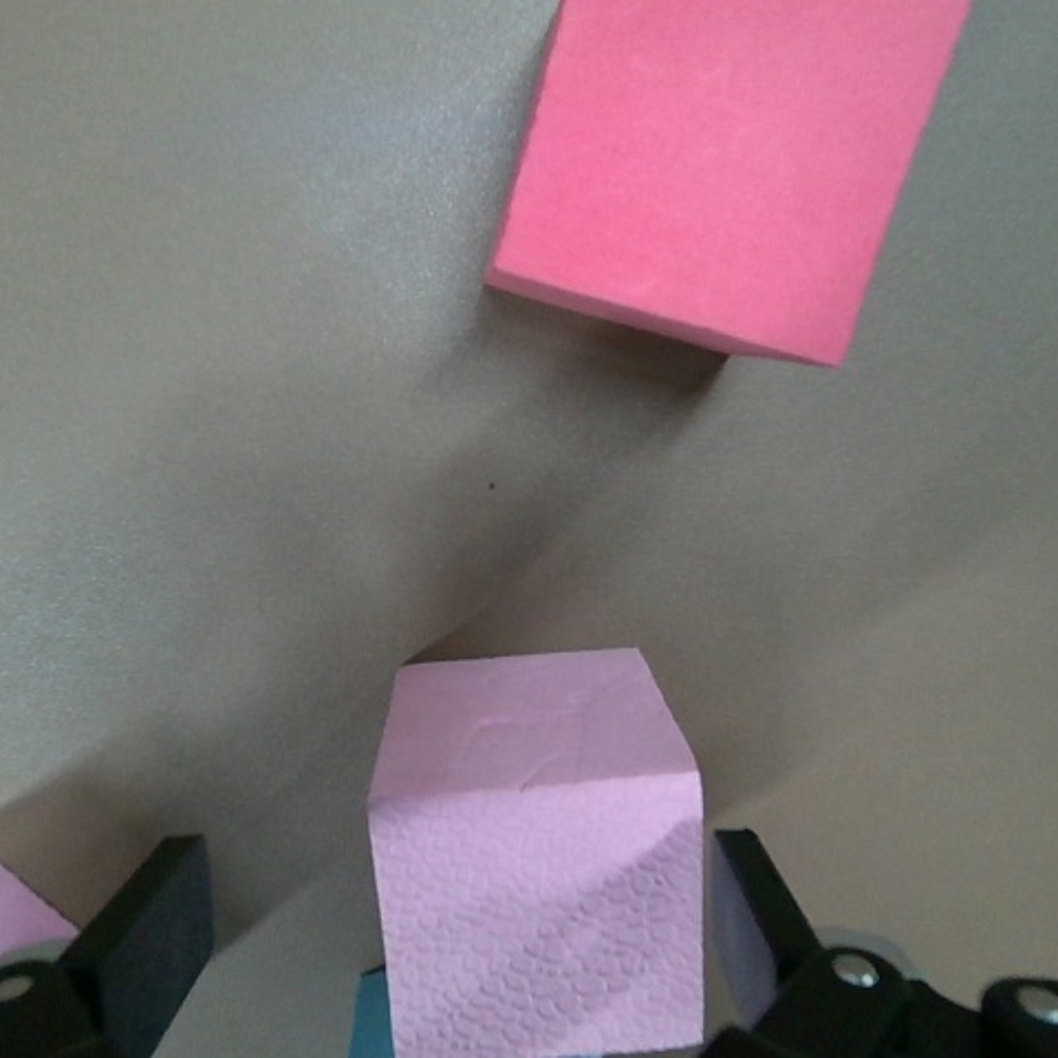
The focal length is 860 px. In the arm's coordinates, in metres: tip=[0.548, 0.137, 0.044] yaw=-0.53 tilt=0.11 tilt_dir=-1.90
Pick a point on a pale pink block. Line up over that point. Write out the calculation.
Pale pink block: at (536, 860)
Going straight down, the gripper lands at: (462, 842)
Offset right in the picture: about 0.014 m
Offset up in the picture: about 0.004 m
Picture right, in the arm's axes = (cos(yaw), sin(yaw)) = (cos(-0.53), sin(-0.53)) = (0.863, -0.506)
Picture up, in the arm's axes = (-sin(yaw), cos(yaw)) = (0.506, 0.863)
Move = offset right * picture right + offset up * picture up = 0.014 * (0.863, -0.506) + 0.004 * (0.506, 0.863) = (0.014, -0.004) m
Target = tip + move = (0.548, 0.137) + (0.014, -0.004) = (0.562, 0.133) m
Length of the move = sqrt(0.014^2 + (-0.004)^2) = 0.015 m
Lined up before the move (within 0.02 m)? 0.015 < 0.02, so yes
